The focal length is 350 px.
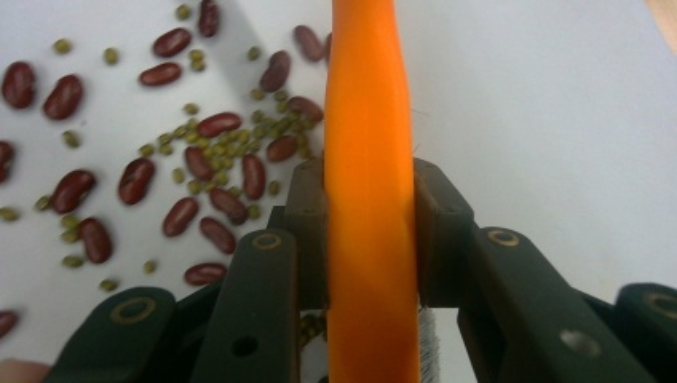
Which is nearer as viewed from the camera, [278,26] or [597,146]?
[278,26]

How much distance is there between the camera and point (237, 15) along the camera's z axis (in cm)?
13.6

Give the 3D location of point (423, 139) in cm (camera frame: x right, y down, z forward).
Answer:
(3.8, -2.3, 15.2)

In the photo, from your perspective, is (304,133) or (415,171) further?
(304,133)

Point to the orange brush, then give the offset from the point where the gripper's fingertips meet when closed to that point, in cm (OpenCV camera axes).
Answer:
(369, 198), offset (-0.3, -0.7, -4.4)

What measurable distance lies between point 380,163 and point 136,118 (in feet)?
0.322

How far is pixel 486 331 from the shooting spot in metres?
0.063

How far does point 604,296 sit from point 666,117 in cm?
11.5

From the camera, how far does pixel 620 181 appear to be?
0.182 m

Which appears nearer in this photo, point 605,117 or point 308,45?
point 308,45

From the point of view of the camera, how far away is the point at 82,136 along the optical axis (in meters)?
0.117

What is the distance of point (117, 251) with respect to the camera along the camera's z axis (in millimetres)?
115

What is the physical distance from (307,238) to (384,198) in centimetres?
1.7

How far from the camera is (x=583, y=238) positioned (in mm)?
170

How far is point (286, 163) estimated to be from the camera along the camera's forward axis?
13.3 centimetres

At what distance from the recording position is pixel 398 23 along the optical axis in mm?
156

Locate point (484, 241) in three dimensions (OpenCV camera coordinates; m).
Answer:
(0.027, 0.009, 0.064)

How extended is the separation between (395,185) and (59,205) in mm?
110
